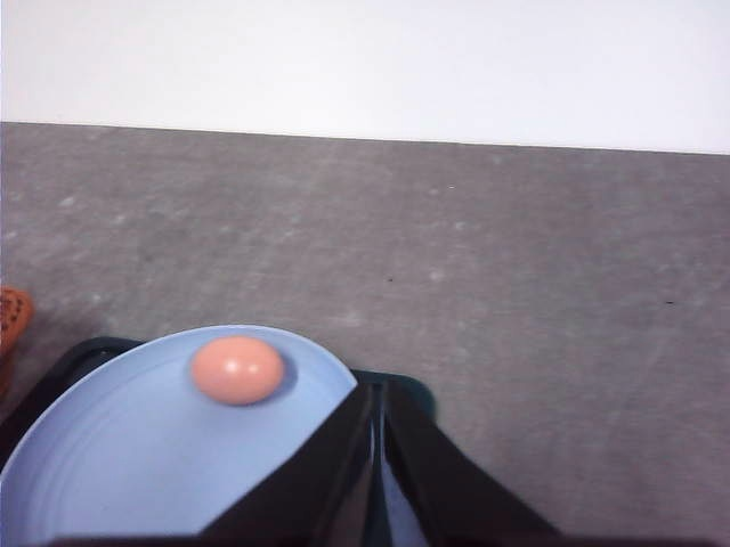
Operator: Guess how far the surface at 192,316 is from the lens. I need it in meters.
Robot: That's 0.421 meters.
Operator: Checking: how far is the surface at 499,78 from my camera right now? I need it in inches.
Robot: Roughly 24.5 inches from the viewpoint.
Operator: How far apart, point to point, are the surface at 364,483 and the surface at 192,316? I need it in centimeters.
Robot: About 35.6 centimeters, straight-line.
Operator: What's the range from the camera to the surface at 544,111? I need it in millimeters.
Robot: Depth: 638 millimeters.
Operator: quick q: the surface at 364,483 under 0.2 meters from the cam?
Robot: Yep
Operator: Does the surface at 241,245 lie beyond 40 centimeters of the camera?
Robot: Yep
